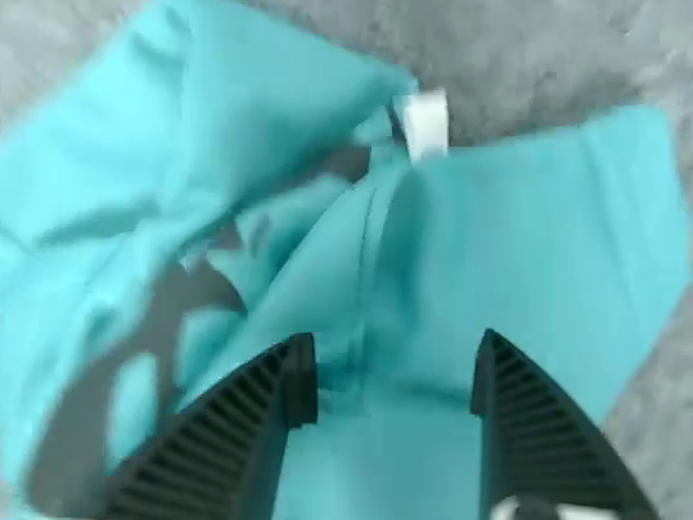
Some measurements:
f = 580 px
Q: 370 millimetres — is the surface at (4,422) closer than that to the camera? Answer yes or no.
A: Yes
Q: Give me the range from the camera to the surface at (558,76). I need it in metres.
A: About 0.158 metres
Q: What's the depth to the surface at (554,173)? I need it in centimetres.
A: About 15.7 centimetres
